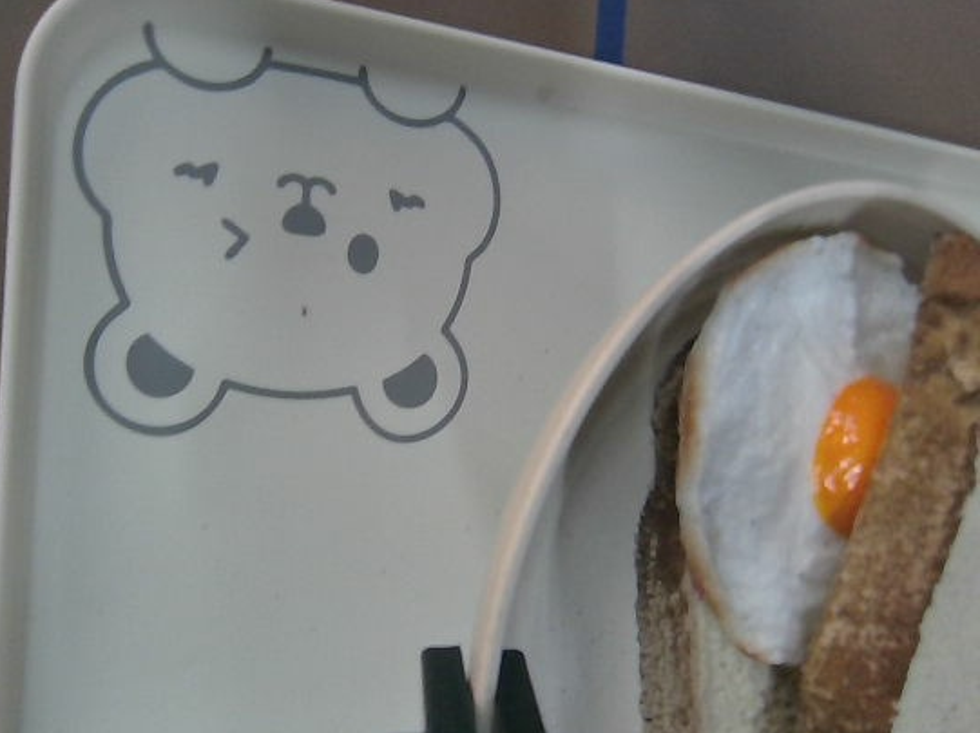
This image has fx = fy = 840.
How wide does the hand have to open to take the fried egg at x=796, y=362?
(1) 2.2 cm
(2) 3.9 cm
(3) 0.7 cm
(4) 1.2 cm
2
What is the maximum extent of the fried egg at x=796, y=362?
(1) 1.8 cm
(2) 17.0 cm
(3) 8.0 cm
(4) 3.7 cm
3
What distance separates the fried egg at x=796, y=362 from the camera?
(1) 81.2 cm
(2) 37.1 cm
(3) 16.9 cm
3
